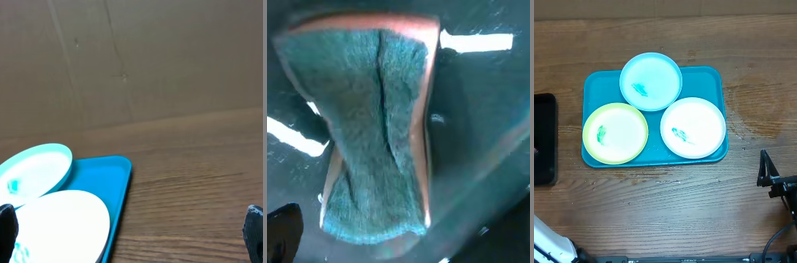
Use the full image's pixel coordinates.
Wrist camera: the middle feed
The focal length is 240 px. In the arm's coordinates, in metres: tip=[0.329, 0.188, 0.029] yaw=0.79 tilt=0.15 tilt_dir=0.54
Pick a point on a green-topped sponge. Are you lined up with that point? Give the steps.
Green-topped sponge: at (376, 125)
Where the gripper would land: (411, 191)
Error right in the image ~ -0.013 m
Error up in the image ~ 0.033 m
Image right, in the arm's axes = (cos(yaw), sin(yaw)) = (cos(0.79), sin(0.79)) = (0.704, 0.710)
Image up, in the arm's axes = (-sin(yaw), cos(yaw)) = (-0.710, 0.704)
Move = error right * image right + error up * image up = -0.013 * (0.704, 0.710) + 0.033 * (-0.710, 0.704) = (-0.033, 0.014) m
Target = tip + move = (0.329, 0.188) + (-0.033, 0.014) = (0.296, 0.202) m
Distance to move = sqrt((-0.033)**2 + 0.014**2) = 0.036 m
Lined up (within 0.02 m)? 0.036 >= 0.02, so no
